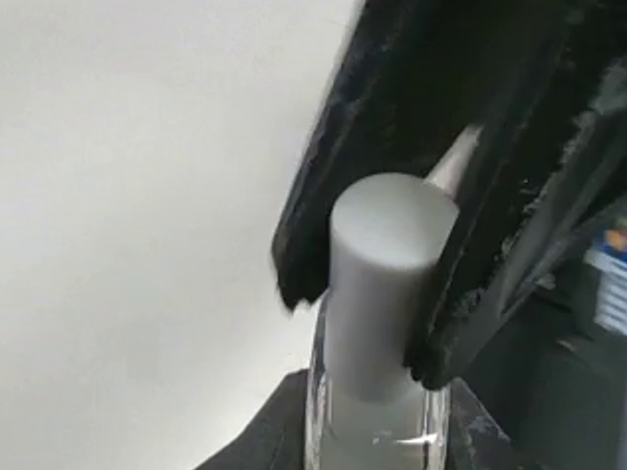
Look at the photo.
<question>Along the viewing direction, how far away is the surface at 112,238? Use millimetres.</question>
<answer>536 millimetres.</answer>
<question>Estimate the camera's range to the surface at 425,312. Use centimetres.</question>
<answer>9.8 centimetres.</answer>
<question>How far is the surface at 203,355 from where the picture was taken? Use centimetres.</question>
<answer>49.3 centimetres.</answer>
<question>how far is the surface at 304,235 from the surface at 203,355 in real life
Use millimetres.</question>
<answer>396 millimetres.</answer>
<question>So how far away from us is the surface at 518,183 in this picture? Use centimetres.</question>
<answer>8.7 centimetres.</answer>
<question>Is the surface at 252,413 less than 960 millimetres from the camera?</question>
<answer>Yes.</answer>
